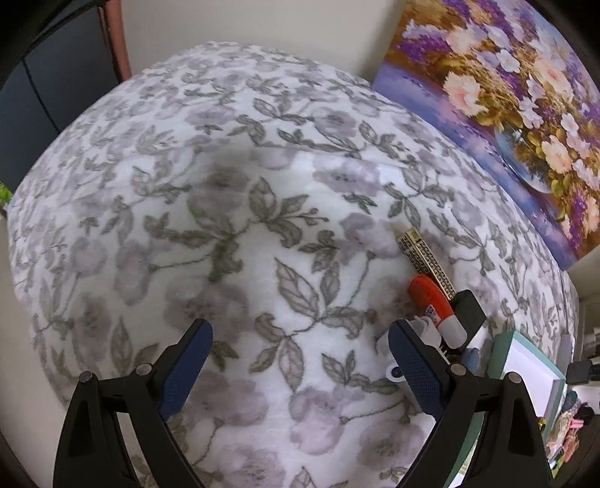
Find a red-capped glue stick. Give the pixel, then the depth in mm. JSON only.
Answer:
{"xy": [435, 304], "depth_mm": 167}

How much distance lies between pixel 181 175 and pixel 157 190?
31mm

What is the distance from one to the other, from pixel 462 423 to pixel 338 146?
0.287 metres

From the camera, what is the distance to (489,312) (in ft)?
0.667

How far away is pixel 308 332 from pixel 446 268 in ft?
0.545

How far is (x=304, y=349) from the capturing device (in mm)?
175

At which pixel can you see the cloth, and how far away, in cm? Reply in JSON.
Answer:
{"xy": [225, 225], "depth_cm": 20.3}

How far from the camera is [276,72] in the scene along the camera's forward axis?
32.2 centimetres

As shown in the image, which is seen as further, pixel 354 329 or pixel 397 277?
pixel 397 277

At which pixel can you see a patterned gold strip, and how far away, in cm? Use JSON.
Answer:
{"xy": [426, 261], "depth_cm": 19.4}

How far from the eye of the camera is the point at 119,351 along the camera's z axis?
0.487 ft

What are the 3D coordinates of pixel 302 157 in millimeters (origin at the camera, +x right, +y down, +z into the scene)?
(3, -106, 228)

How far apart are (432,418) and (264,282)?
0.214 m

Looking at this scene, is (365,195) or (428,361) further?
(365,195)

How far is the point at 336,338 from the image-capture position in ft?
0.593

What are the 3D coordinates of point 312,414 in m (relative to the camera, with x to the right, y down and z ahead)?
(0.011, 0.127, 0.155)

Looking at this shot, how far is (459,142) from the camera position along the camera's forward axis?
30.4cm

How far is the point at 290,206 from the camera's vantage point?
0.715 feet

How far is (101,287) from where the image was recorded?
6.48 inches

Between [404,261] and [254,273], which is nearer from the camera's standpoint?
[254,273]

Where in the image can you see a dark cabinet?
(49, 94)
